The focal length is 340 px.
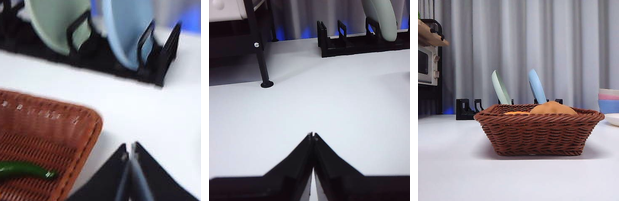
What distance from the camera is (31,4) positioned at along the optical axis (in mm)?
601

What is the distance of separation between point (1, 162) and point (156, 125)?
0.241 meters

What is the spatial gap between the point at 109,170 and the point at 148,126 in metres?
0.450

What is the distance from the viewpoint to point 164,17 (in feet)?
2.596

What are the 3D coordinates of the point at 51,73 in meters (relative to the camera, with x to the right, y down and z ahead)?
(-0.093, -0.052, 0.663)

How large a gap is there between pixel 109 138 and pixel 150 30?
0.791ft

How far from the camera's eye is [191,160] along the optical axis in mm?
490

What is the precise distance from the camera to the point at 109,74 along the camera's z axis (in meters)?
0.656

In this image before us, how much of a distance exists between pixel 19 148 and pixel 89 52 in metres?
0.265

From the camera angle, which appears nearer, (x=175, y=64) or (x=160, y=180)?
(x=160, y=180)

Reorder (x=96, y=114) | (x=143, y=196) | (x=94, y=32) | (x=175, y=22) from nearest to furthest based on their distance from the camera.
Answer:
(x=143, y=196), (x=96, y=114), (x=94, y=32), (x=175, y=22)

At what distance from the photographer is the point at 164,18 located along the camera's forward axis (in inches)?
31.16

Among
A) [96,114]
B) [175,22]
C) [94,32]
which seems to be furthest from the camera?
[175,22]

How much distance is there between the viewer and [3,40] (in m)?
0.721

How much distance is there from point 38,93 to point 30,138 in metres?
0.124

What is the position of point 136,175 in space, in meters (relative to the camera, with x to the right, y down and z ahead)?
(0.011, 0.023, 0.107)

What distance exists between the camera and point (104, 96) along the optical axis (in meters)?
0.610

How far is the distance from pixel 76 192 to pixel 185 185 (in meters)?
0.392

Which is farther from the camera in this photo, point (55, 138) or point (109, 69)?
point (109, 69)

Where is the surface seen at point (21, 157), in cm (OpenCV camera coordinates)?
(-10.6, 7.7, 48.2)

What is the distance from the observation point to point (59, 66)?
2.239 feet

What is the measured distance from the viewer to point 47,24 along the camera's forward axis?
644 mm

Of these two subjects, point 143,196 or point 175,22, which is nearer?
point 143,196
